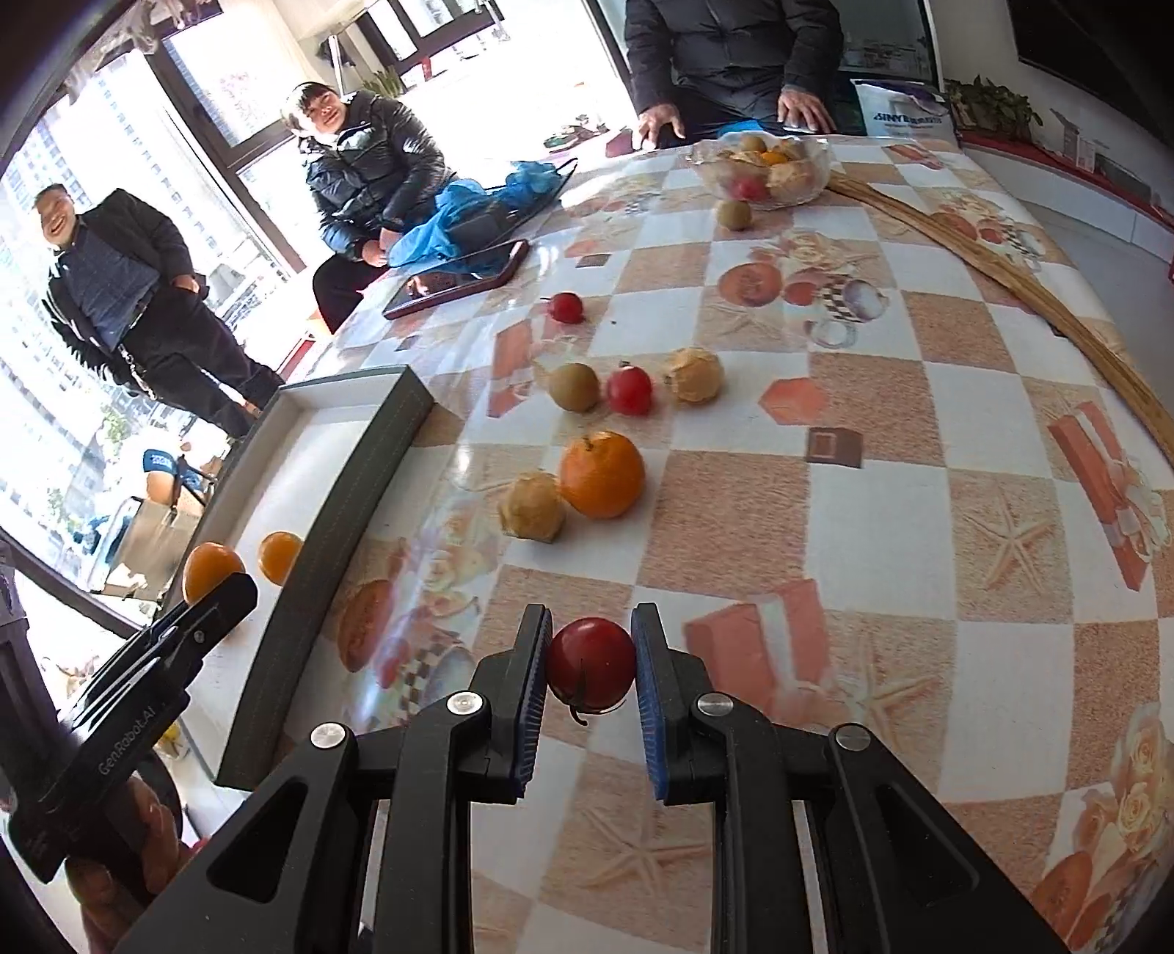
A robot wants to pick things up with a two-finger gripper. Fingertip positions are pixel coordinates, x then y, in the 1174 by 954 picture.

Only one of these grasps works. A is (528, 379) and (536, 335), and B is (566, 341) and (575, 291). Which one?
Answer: B

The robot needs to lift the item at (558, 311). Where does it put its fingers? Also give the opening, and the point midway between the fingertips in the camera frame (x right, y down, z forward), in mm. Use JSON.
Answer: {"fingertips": [[525, 319], [617, 303]], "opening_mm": 68, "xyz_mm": [-15, -126, 282]}

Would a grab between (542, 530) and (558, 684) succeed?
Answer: No

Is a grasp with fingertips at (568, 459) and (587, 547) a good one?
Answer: Yes

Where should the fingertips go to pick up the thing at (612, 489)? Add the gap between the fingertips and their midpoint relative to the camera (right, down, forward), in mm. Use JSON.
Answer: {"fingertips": [[492, 523], [668, 465]], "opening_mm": 84, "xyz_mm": [-7, -3, 196]}

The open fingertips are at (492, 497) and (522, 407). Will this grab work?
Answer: No

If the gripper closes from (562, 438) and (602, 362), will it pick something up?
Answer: Yes

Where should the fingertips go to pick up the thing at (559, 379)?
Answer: [[572, 443], [583, 360]]

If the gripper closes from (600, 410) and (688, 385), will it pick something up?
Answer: No

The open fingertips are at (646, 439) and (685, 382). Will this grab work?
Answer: No

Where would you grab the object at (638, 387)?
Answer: [[611, 426], [652, 373]]

